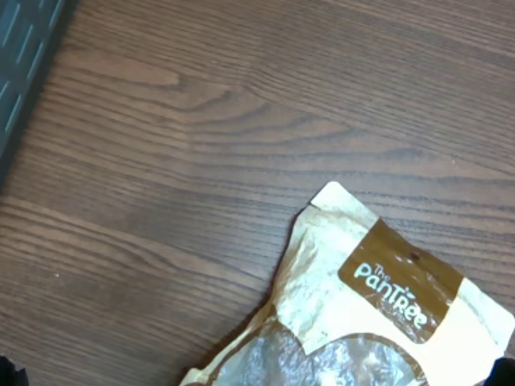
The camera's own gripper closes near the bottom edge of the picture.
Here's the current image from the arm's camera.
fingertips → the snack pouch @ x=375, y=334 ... 212 millimetres
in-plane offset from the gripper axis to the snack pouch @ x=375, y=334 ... right by 86 millimetres, down by 117 millimetres
